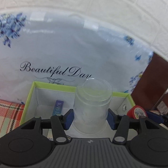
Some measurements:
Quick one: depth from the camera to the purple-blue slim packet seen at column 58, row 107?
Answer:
9.7 inches
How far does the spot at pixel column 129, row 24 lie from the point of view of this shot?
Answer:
7.3 inches
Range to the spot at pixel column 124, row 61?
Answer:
8.7 inches
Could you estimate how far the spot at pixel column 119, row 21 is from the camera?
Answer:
7.1 inches
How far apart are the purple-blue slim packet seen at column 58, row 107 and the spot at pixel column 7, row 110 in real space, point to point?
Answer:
6.5 inches
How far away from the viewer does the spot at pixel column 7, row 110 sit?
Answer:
8.8 inches
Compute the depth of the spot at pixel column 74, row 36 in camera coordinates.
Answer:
6.9 inches
